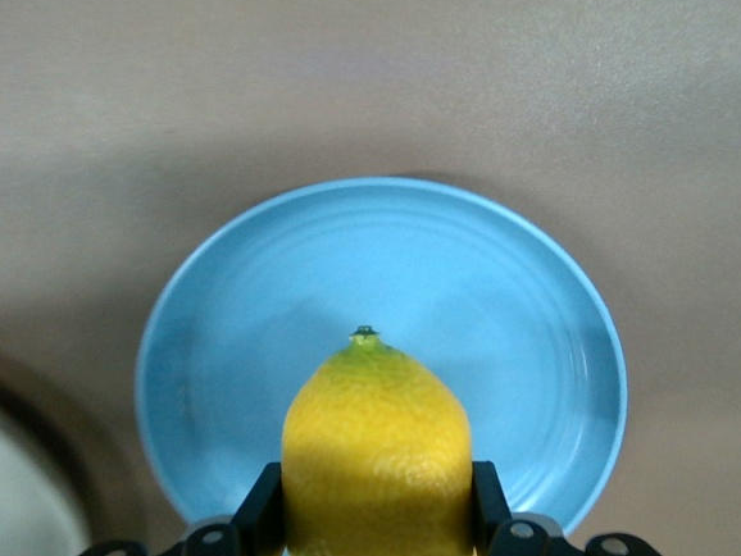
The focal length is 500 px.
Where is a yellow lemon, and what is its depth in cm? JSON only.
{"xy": [377, 479], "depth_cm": 12.6}
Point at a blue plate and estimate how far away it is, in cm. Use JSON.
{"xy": [537, 337], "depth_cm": 20.8}
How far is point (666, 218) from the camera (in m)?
0.204
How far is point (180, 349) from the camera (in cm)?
20.6
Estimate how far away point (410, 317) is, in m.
0.211
